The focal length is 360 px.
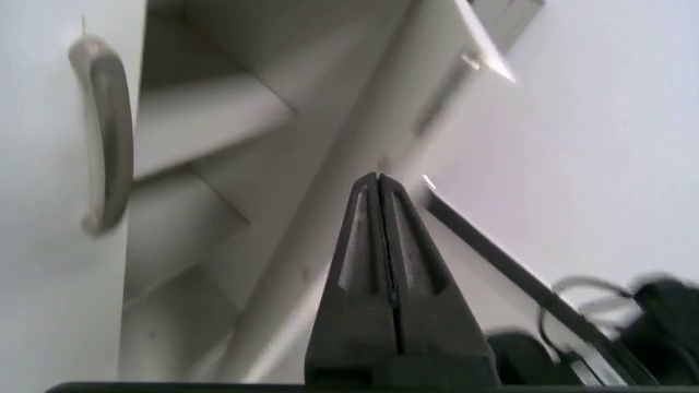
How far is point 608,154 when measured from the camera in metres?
0.98

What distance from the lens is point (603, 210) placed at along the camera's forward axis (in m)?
0.98

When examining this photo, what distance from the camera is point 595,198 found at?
97.6 cm

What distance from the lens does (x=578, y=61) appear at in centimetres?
94.8
